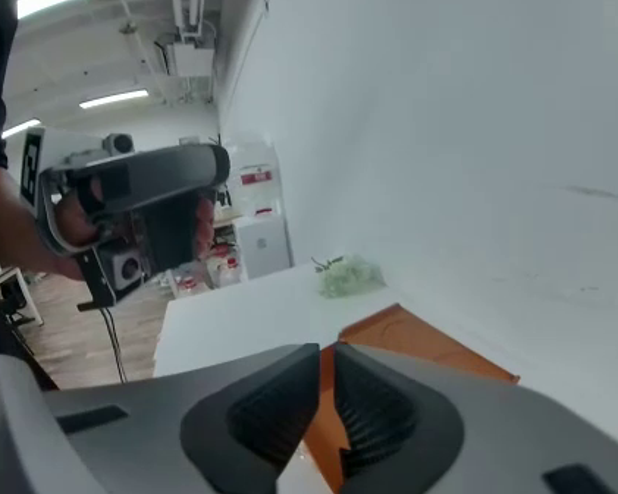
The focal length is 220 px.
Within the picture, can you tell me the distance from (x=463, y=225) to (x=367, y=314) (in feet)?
0.977

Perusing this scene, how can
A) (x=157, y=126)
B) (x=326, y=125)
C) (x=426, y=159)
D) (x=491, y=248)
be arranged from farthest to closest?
1. (x=157, y=126)
2. (x=326, y=125)
3. (x=426, y=159)
4. (x=491, y=248)

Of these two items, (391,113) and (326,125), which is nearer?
(391,113)

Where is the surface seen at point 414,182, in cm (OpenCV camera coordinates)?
(22.4, -13.7, 42.9)

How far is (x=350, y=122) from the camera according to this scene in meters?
0.576

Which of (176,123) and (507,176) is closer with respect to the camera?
(507,176)

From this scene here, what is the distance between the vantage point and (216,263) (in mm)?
1922

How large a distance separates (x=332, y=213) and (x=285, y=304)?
380 mm

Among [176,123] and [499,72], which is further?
[176,123]

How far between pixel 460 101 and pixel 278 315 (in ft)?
1.985

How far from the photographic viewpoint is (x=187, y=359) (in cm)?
43.3

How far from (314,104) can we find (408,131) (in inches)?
18.45

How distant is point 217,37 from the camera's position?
2360mm

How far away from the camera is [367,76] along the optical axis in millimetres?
455

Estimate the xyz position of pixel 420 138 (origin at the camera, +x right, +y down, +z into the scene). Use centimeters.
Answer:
(22.1, -21.6, 38.2)

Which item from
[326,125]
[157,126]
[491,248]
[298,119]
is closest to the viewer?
[491,248]

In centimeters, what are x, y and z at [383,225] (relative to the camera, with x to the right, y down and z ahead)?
(19.7, -5.7, 56.2)

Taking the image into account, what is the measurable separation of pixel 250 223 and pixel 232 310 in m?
0.774

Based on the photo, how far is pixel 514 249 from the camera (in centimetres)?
26.9

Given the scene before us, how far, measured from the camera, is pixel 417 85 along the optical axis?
34.5cm

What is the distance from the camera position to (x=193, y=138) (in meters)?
4.659

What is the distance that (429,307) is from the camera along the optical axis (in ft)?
1.552

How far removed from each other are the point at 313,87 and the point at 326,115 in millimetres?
147
